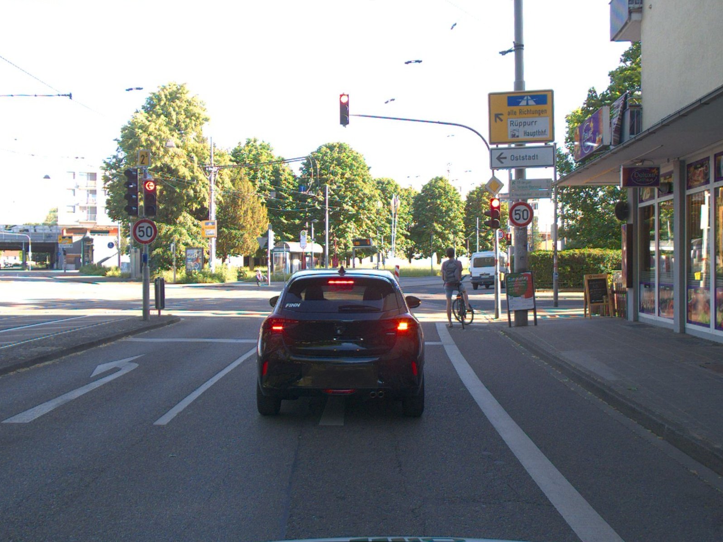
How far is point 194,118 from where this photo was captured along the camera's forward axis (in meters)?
58.9

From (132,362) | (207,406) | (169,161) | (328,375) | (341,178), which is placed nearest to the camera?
(328,375)

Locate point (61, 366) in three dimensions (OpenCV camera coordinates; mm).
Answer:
(-4394, 1326, 10735)

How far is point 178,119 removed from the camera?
192 feet

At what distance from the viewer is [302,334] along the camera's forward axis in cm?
705

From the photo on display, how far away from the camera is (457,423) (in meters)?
7.02

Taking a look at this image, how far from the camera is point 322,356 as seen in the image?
6921 mm

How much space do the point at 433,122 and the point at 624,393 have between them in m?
13.7

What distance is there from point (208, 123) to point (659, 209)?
5153 centimetres

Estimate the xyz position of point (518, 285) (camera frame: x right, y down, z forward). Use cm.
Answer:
(826, 74, 3831)

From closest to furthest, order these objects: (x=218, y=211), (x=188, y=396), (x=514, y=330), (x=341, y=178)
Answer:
1. (x=188, y=396)
2. (x=514, y=330)
3. (x=218, y=211)
4. (x=341, y=178)

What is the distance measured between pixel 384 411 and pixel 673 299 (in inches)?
371

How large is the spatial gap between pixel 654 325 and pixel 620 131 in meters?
4.24

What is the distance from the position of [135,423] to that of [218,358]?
4.84 m

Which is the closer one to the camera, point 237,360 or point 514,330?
point 237,360

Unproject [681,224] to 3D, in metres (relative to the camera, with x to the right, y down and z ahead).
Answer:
(6.02, -0.84, 13.67)

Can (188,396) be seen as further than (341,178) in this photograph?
No

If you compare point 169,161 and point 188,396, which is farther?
point 169,161

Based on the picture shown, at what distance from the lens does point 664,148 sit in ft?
41.3

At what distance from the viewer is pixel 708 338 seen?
12.5 meters

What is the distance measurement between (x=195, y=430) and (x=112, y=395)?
2189 millimetres

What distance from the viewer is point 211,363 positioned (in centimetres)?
1113

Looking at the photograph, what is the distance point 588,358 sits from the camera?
34.9 ft
